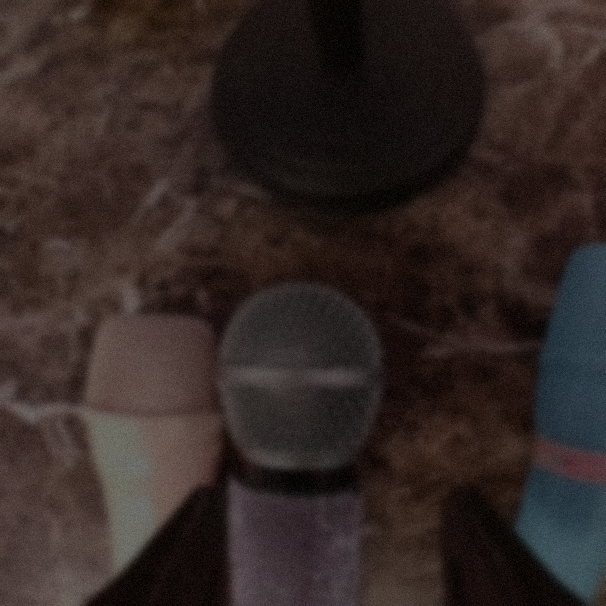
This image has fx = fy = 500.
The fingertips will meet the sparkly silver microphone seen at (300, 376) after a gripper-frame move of nine millimetres left, four millimetres up and forty-one millimetres forward.
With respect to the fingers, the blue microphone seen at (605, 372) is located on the right.
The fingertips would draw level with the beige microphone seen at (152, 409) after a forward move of thirty-eight millimetres.
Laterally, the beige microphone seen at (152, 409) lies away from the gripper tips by fifty-two millimetres left.
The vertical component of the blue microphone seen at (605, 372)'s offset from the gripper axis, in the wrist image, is three millimetres up.
